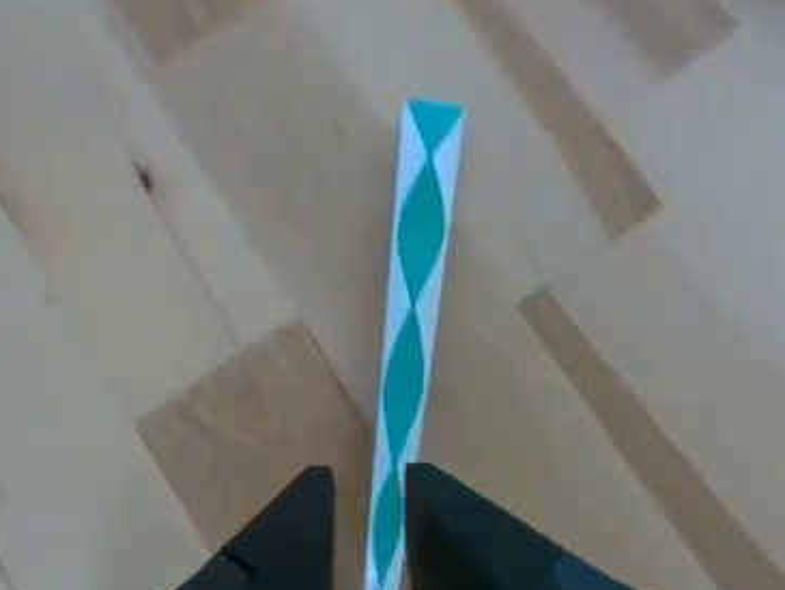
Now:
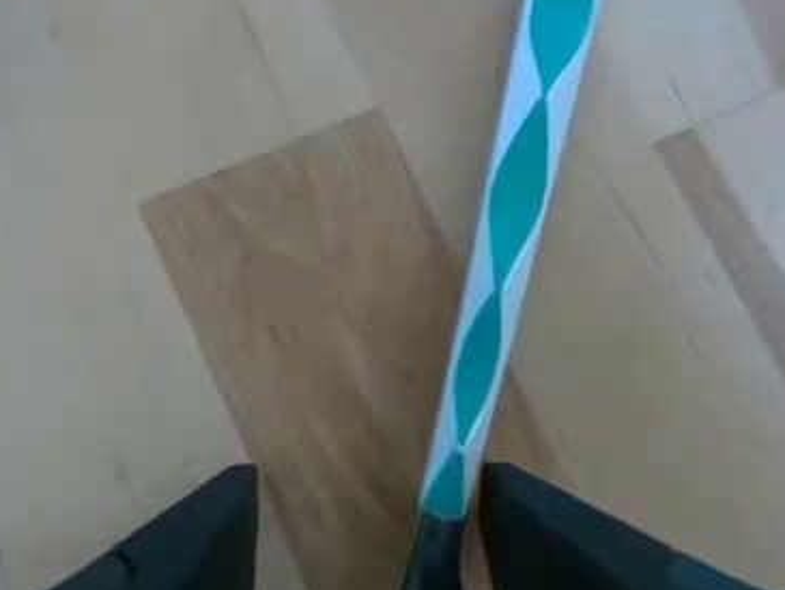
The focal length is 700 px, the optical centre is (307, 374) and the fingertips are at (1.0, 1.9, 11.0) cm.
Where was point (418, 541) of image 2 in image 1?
out of view
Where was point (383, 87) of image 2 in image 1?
[302, 298]
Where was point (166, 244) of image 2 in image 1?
[159, 450]
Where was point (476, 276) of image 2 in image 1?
[380, 454]
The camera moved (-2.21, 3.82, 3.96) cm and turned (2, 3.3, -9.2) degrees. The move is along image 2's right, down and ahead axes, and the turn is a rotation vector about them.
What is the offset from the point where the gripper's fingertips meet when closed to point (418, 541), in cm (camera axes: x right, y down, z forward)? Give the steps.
In image 1: out of view, so can't triangulate
Depth ≈ 10.0 cm
Right of the camera = (x - centre x) * depth / focal length = (418 - 307) * 10.0 / 700 = 1.6 cm
Down from the camera = (y - centre y) * depth / focal length = (541 - 374) * 10.0 / 700 = 2.4 cm
From the fingertips = (right, down, depth) - fingertips = (1.6, 2.4, 10.0) - (1.0, 1.9, 11.0) = (0.6, 0.5, -1.0) cm
If I closed now, would that point be between the fingertips? yes
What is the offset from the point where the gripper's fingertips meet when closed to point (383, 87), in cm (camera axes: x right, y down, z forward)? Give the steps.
In image 1: (302, 298)
Lens distortion: small
Without the rotation = (302, 298) rotated by (-2, -3.3, 9.2) degrees = (272, 319)
Parallax in y = 319 - 87 = 232 px
Pixels from centre = 319 - 374 = -55 px
Depth = (focal length * move down - pixels from centre * move ahead) / parallax = (700 * 3.82 - (-55) * 3.96) / 232 = (2674 - (-217.8)) / 232 = 2891.8 / 232 = 12.5 cm
Right of the camera = (x - centre x) * depth / focal length = (383 - 307) * 12.5 / 700 = 1.4 cm
Down from the camera = (y - centre y) * depth / focal length = (87 - 374) * 12.5 / 700 = -5.1 cm
From the fingertips = (right, down, depth) - fingertips = (1.4, -5.1, 12.5) - (1.0, 1.9, 11.0) = (0.4, -7.0, 1.5) cm
If I closed now, would that point be between the fingertips? no
